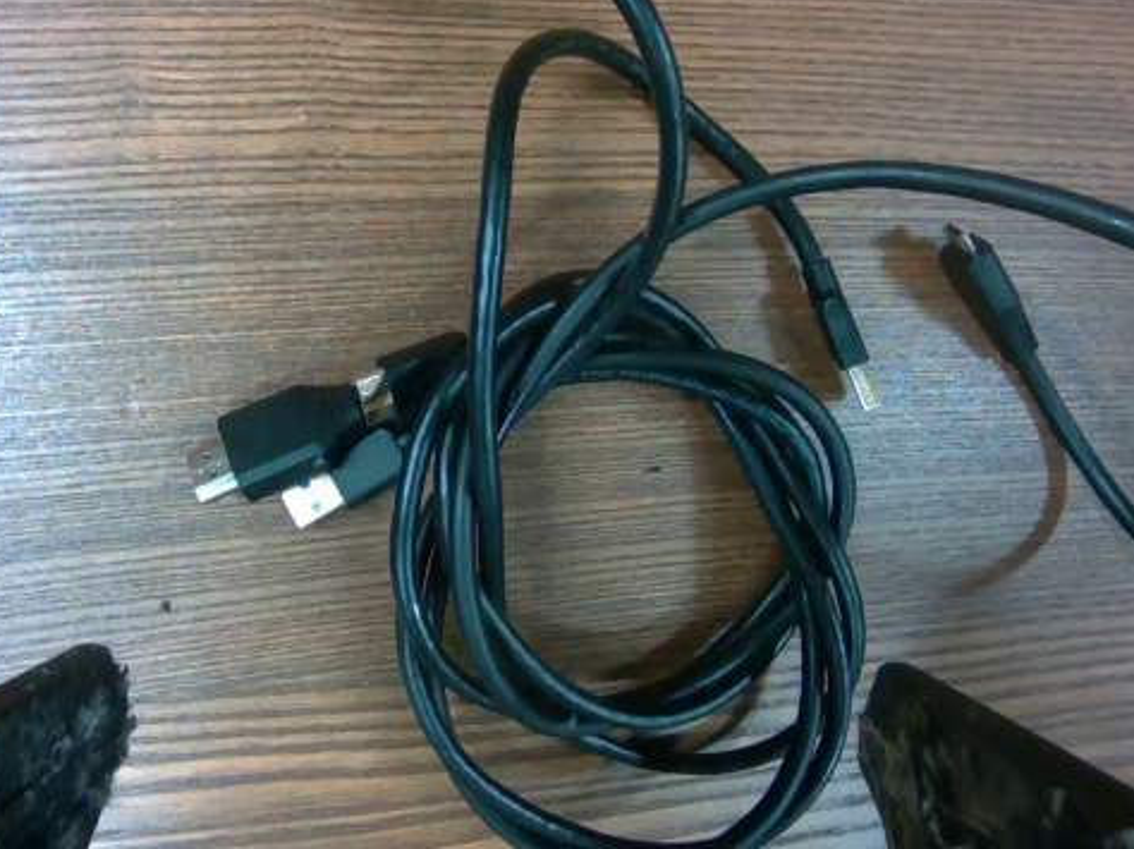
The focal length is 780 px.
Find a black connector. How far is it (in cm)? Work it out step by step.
Location: (967, 259)
Edge pixels: (948, 226), (1029, 355)
Span in the image = sqrt((1029 - 948)**2 + (355 - 226)**2) = 152 px
Real span ~ 4.3 cm
Depth = focal length * real span / span in the image = 780 * 4.3 / 152 = 22.1 cm
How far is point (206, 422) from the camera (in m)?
0.183
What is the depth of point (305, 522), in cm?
18.1
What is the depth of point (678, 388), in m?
0.190
